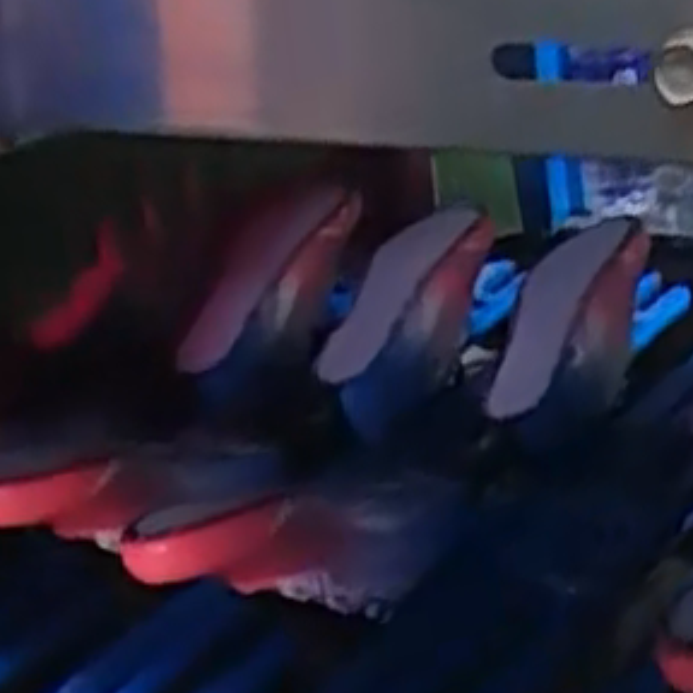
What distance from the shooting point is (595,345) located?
0.981 m

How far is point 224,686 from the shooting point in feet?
2.622

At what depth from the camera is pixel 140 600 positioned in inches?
34.87

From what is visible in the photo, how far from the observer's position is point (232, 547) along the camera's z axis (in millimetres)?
733

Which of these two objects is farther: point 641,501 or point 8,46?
point 641,501

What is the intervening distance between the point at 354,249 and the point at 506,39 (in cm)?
79.9

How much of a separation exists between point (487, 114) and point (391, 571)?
461 millimetres

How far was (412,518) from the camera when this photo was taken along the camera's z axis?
0.836m

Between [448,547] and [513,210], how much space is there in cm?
48.6

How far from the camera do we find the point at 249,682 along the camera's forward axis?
31.50 inches

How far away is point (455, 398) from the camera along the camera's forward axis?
106.4 cm

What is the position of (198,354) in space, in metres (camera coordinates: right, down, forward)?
(-0.103, 0.007, 1.073)

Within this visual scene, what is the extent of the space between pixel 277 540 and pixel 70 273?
0.297 metres

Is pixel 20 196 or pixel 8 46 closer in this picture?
pixel 8 46

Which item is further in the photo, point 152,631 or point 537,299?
point 537,299

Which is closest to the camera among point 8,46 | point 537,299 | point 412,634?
point 8,46

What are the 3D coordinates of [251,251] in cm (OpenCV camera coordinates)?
(-6.6, -6.6, 107.7)

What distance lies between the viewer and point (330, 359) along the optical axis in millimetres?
1032

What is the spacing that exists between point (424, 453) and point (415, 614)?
24.1 cm

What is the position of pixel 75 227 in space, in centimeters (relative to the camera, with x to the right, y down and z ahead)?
(-16.0, -7.0, 92.9)

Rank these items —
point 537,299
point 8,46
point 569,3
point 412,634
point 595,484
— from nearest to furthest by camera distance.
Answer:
point 569,3, point 8,46, point 412,634, point 595,484, point 537,299

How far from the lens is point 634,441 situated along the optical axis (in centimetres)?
98.0

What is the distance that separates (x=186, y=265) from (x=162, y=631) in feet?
0.886
